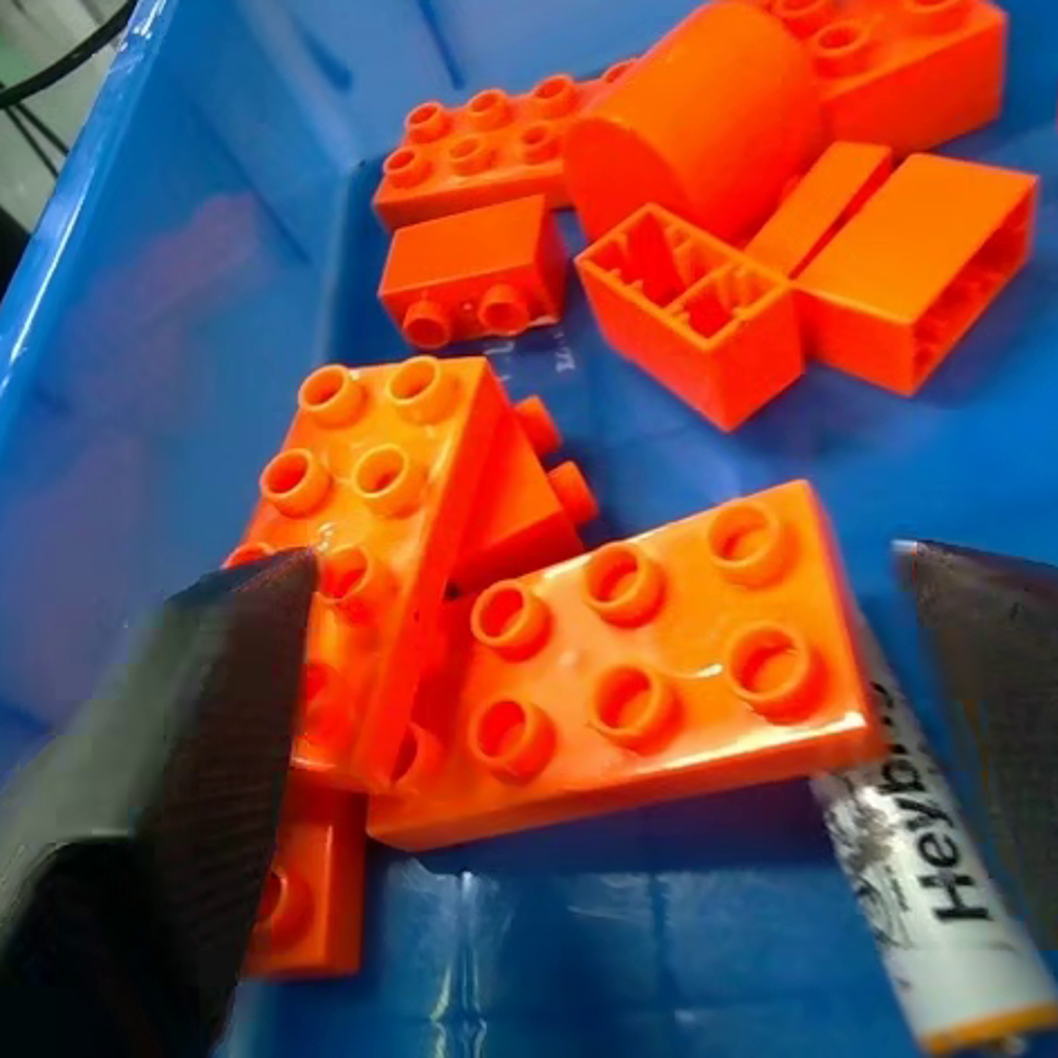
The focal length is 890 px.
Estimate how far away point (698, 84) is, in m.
0.142
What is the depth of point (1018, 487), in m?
0.117
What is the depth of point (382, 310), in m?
0.189
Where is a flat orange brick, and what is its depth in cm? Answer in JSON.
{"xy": [633, 653], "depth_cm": 10.4}
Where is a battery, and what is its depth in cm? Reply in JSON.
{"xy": [924, 879], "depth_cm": 9.0}
